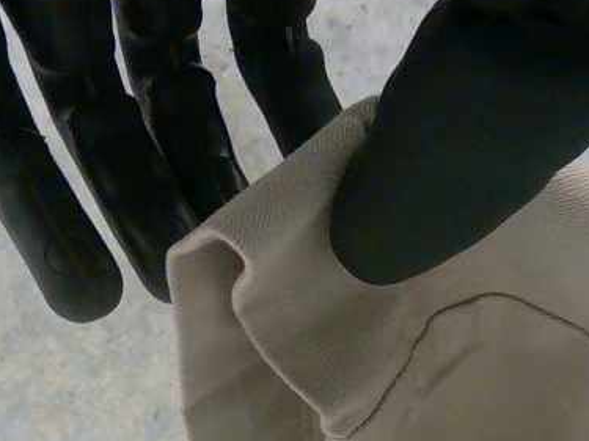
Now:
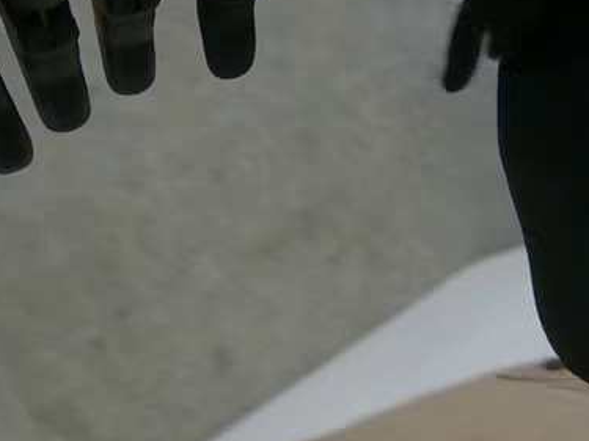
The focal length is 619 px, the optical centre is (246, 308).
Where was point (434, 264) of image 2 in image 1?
out of view
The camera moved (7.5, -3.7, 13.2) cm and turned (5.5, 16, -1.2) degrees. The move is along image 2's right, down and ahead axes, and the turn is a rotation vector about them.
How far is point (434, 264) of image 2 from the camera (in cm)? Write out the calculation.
Same point in image 1: out of view, so can't triangulate
Estimated depth ≈ 85.2 cm
